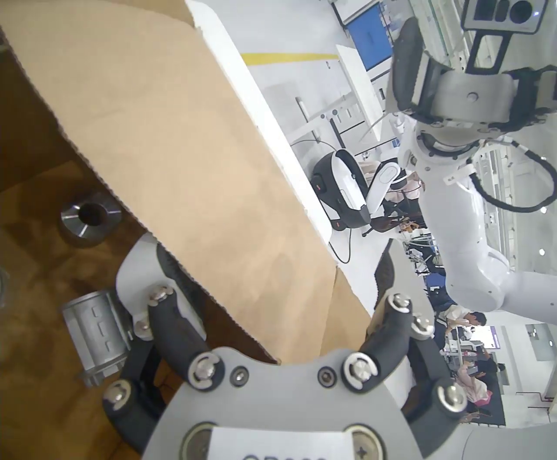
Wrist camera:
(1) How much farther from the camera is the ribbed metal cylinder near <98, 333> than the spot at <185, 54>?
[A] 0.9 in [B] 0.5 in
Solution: A
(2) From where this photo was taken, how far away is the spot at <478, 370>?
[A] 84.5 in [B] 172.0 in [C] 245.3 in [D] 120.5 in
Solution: D
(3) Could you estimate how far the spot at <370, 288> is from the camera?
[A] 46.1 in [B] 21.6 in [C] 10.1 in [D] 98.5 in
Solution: D
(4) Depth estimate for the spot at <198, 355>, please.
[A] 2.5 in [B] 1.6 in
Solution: A
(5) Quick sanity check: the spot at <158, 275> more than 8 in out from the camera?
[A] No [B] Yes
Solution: A
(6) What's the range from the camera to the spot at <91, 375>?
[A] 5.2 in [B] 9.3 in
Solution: A
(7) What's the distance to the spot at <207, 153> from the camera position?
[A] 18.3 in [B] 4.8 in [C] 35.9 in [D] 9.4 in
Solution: B
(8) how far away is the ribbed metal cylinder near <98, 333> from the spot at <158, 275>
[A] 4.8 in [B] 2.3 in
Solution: A
